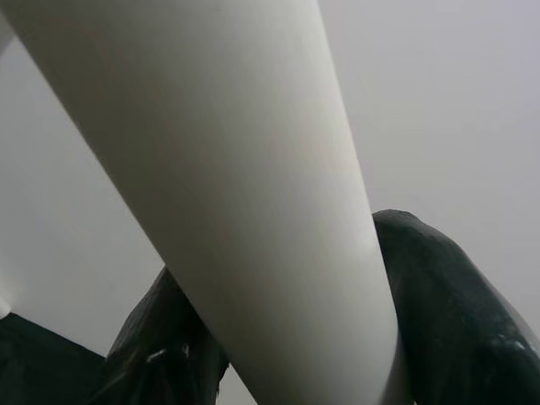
From where the picture was taken, point x=352, y=285 is about 58 millimetres away.
The camera sees point x=251, y=382 at a depth of 66 millimetres.
By my estimate, point x=384, y=385 is 64 millimetres from the camera.
By my estimate, point x=418, y=260 is 66 millimetres from the camera.
Point x=358, y=353 lies at roughly 60 millimetres from the camera.
In this image, the depth of point x=305, y=242 is roughly 54 millimetres.
